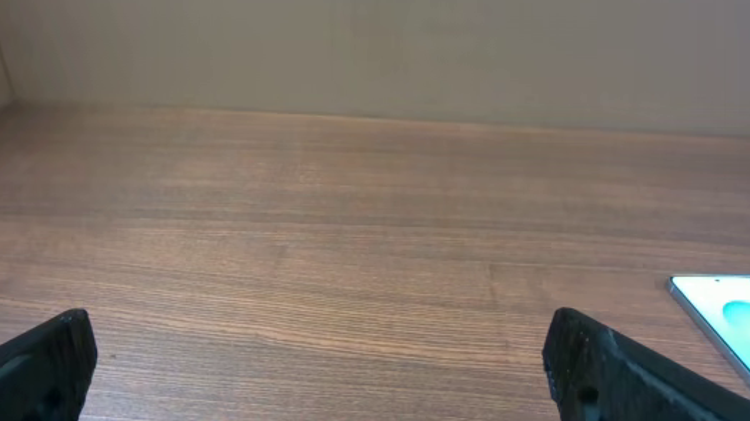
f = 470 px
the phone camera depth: 325 millimetres
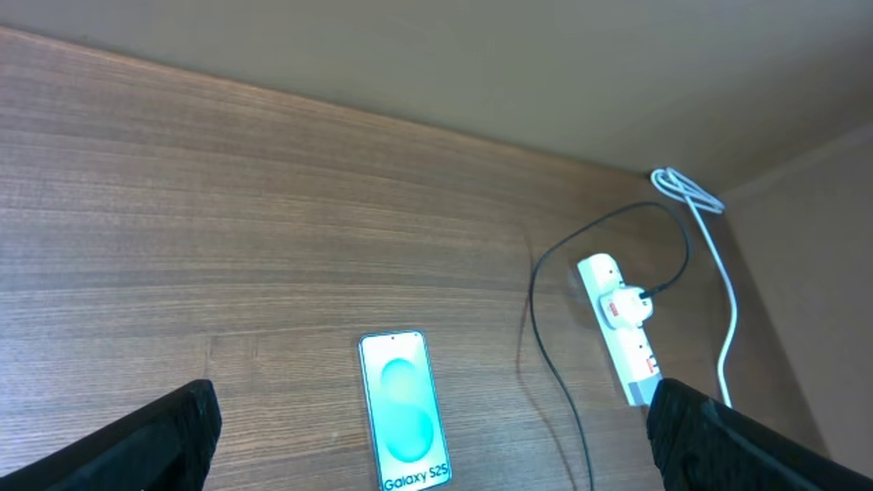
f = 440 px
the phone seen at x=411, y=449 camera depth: 410 millimetres
